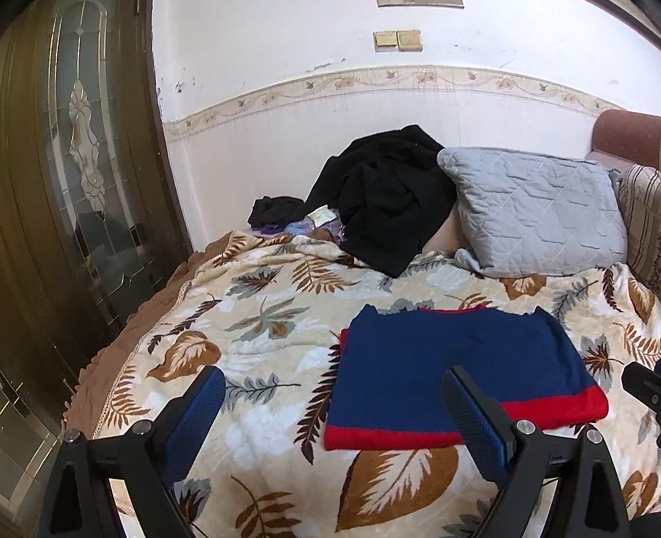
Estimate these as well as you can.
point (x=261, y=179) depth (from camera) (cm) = 110
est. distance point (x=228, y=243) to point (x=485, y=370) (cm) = 72
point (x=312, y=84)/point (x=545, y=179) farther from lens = point (x=312, y=84)
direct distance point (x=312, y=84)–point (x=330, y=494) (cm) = 114
